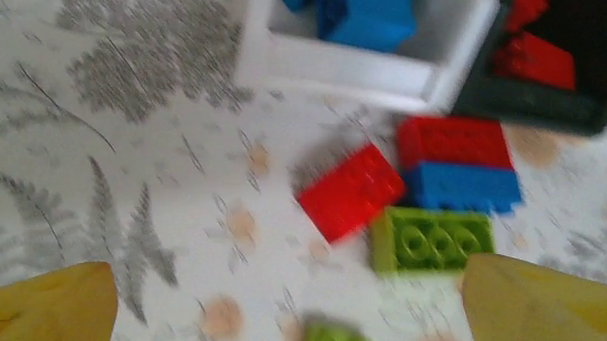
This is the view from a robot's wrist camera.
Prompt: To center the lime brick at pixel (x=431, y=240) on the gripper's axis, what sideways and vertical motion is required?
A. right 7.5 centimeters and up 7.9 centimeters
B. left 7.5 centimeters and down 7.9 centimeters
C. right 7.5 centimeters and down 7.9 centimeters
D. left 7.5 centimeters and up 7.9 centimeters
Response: C

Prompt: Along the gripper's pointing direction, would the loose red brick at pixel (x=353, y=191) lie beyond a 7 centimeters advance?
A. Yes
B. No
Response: A

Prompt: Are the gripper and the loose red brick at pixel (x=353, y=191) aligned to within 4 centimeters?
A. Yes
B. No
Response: B

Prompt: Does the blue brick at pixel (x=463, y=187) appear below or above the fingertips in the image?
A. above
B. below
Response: A

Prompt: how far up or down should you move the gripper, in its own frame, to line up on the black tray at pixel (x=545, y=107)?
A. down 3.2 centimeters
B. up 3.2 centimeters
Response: A

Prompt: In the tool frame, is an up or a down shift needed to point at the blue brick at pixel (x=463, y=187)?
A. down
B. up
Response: A

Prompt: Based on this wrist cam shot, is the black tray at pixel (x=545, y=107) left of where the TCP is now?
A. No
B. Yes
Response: A

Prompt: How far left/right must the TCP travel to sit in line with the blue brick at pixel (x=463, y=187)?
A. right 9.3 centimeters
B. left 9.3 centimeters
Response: A

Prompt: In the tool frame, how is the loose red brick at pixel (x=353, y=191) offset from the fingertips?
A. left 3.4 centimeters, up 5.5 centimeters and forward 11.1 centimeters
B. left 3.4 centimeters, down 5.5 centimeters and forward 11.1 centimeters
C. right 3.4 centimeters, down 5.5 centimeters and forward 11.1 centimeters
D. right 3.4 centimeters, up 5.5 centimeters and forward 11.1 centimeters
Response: C

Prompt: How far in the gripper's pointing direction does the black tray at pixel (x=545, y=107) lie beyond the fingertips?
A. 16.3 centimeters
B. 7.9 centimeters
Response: A

